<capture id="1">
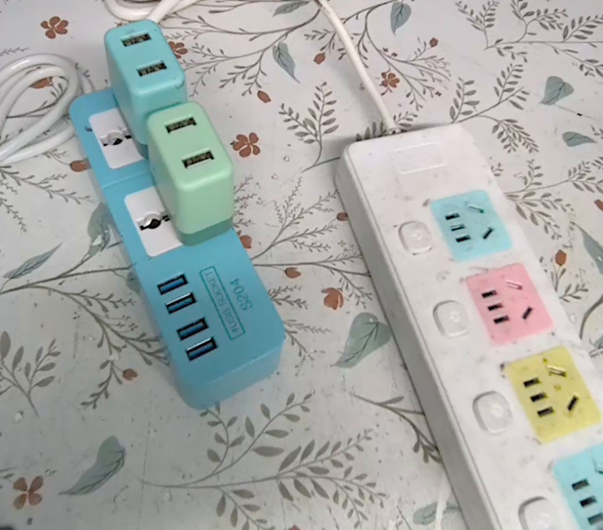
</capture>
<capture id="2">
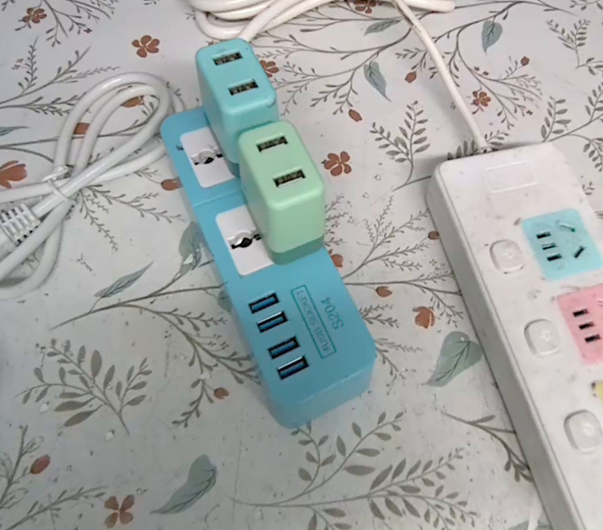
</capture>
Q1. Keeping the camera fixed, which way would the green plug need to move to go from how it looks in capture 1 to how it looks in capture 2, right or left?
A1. right

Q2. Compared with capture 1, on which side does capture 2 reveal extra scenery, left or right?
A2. left

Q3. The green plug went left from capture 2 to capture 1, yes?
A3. yes

